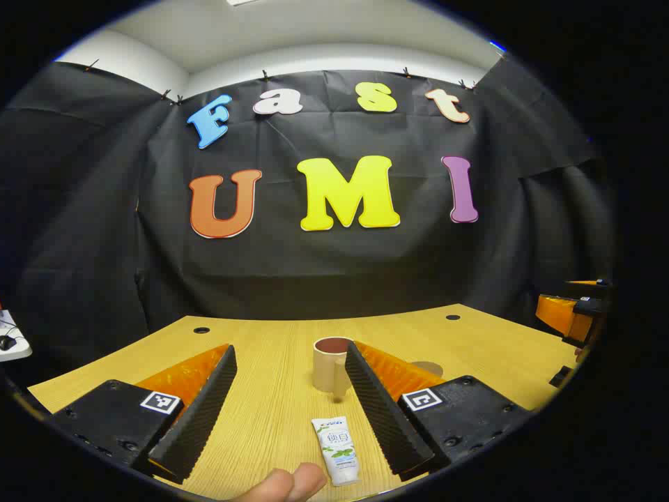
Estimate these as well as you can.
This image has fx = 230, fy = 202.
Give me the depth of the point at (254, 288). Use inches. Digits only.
25.4

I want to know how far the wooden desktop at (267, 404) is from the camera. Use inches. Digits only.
9.2

